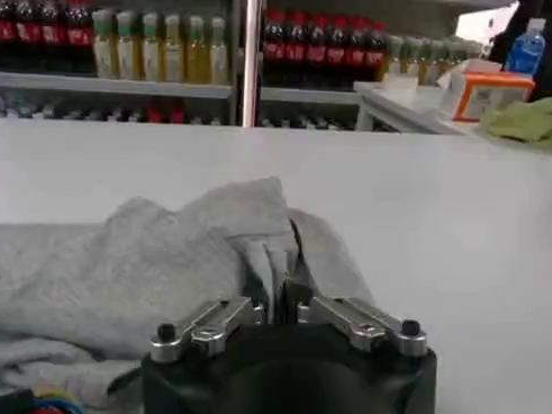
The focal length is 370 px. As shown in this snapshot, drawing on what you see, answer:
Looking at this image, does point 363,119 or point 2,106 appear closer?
point 363,119

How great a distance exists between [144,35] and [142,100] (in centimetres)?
29.3

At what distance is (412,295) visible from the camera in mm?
246

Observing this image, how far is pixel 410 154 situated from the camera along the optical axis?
1.711 ft

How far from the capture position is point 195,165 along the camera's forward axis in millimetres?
407

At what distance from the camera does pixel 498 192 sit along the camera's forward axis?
42.6 cm

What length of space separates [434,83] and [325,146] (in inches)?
42.05

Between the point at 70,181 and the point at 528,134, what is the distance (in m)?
0.699

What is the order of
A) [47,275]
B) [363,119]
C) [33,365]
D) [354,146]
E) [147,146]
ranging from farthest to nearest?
[363,119], [354,146], [147,146], [47,275], [33,365]

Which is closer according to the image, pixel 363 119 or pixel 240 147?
pixel 240 147

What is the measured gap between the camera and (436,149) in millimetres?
557

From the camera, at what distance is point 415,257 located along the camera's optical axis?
11.33 inches

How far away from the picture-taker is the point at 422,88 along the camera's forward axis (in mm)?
1175

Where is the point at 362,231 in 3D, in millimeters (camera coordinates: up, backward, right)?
(-21, -317, 73)

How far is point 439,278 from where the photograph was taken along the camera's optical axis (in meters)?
0.265

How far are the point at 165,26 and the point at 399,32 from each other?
99.3cm

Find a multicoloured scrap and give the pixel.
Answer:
(51, 404)

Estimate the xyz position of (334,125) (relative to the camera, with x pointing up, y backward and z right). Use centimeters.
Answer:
(31.5, -145.7, 22.6)
